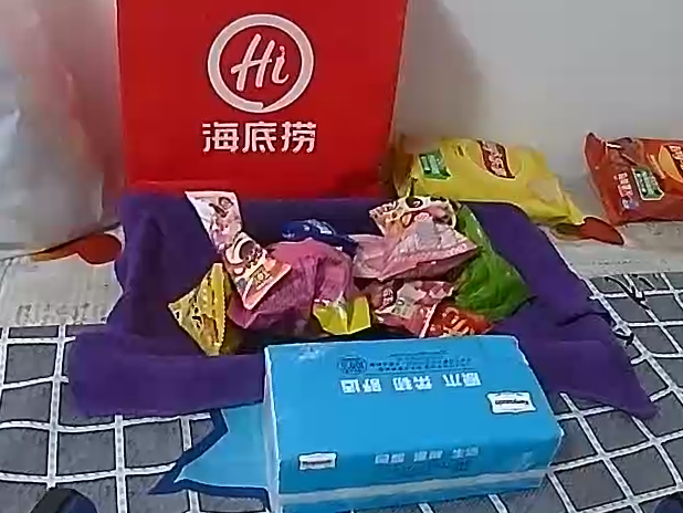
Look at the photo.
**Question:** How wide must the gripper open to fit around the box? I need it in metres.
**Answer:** About 0.093 m, judging by the image.

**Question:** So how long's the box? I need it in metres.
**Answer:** My estimate is 0.156 m.

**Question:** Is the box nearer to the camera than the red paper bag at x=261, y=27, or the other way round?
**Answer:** the box

